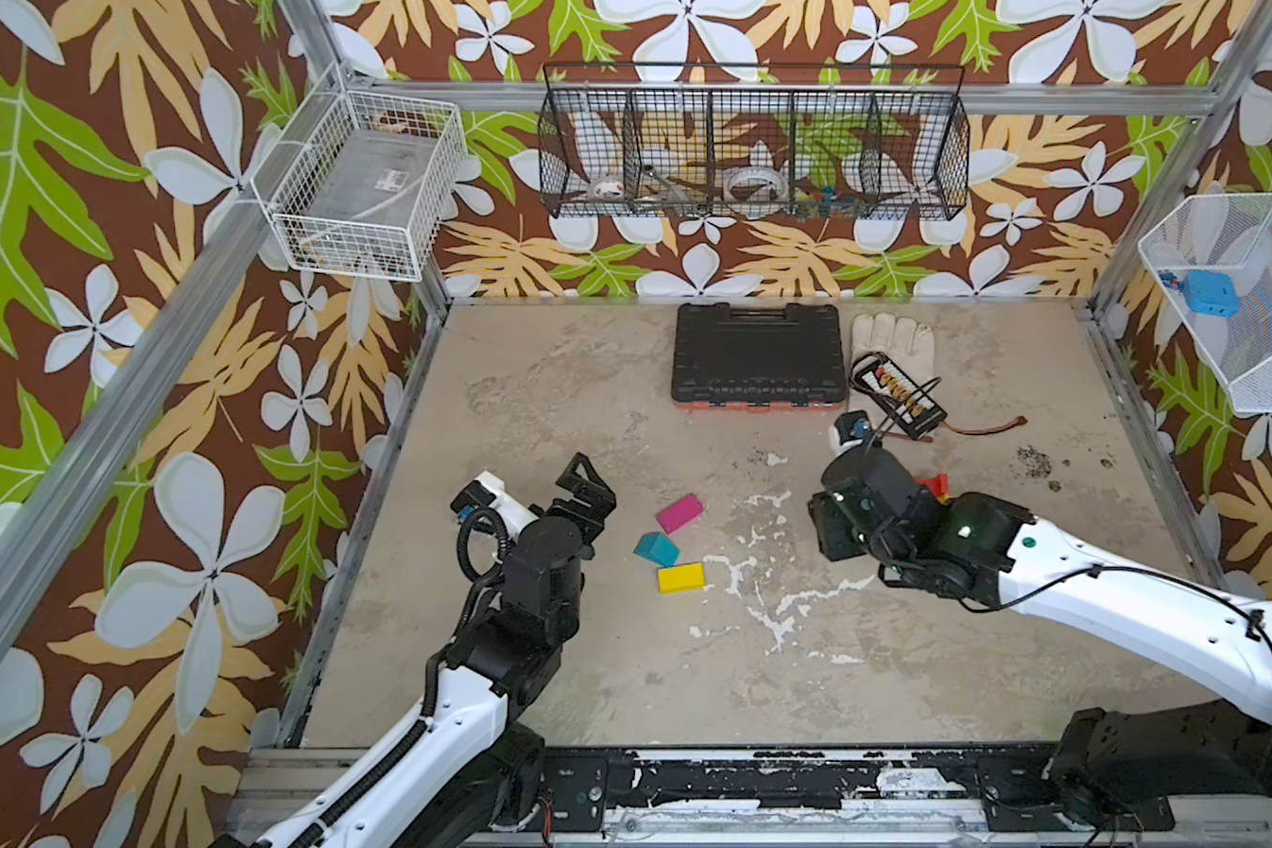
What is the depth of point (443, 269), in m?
1.214
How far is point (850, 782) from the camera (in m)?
0.768
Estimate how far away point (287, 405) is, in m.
0.849
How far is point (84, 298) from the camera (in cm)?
57.5
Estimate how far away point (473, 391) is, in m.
1.110
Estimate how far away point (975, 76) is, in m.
0.935
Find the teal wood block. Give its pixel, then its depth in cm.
(657, 547), 91.4 cm
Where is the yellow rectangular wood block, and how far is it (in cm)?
(670, 579), 90.7 cm
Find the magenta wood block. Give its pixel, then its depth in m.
(688, 510), 0.970 m
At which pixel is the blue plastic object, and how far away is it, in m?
(1215, 295), 0.873 m
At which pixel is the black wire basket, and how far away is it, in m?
(655, 139), 0.990 m
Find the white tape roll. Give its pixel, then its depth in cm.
(751, 183), 100.6 cm
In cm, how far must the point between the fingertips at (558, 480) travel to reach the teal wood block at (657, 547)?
17.3
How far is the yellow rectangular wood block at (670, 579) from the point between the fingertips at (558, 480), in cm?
20.6
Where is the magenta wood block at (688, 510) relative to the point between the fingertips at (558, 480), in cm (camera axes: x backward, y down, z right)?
-14.3, 6.4, 14.6
